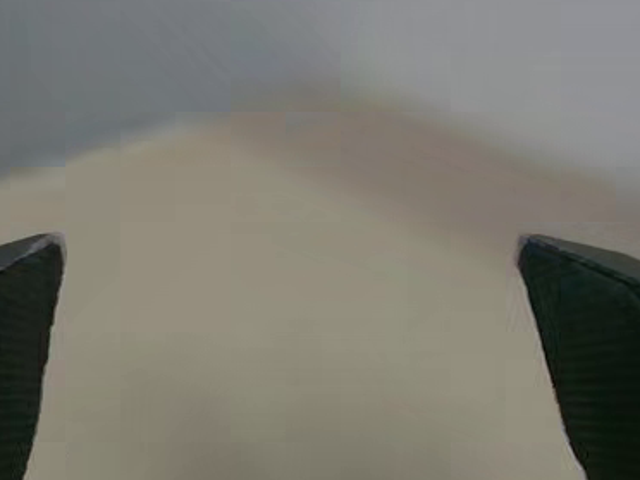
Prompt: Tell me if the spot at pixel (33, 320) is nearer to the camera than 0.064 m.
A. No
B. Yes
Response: A. No

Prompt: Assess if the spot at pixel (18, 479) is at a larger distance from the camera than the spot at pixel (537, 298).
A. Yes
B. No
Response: B. No

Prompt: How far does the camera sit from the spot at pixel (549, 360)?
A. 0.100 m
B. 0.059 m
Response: A. 0.100 m

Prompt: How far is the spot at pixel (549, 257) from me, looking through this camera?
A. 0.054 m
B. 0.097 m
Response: B. 0.097 m

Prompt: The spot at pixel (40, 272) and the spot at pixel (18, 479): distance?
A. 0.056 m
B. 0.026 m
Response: B. 0.026 m

